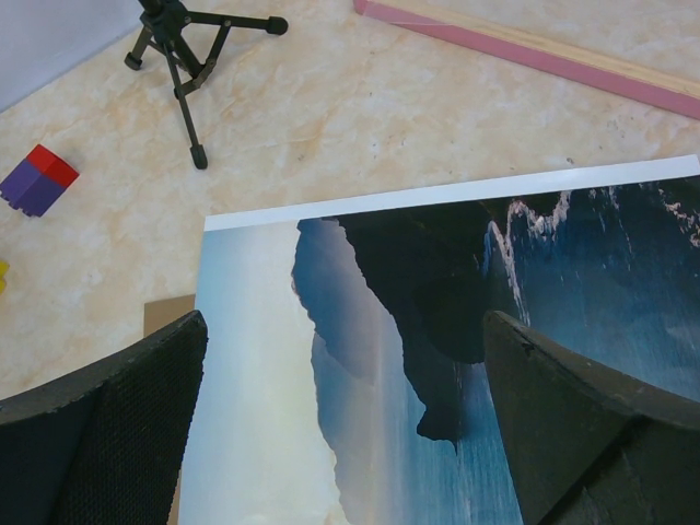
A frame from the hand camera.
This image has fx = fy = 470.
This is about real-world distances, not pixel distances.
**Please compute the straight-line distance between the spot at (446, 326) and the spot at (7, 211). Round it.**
45 cm

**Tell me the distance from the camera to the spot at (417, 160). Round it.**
The camera is 40 cm from the spot at (417, 160).

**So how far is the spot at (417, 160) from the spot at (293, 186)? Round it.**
It's about 11 cm.

